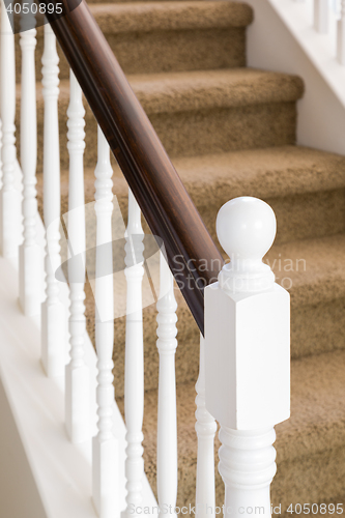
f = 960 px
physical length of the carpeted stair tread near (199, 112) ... 0.78 m
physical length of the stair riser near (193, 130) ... 0.79 m
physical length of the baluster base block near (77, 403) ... 0.15 m
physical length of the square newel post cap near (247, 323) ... 0.32 m
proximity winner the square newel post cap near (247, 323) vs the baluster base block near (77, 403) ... the square newel post cap
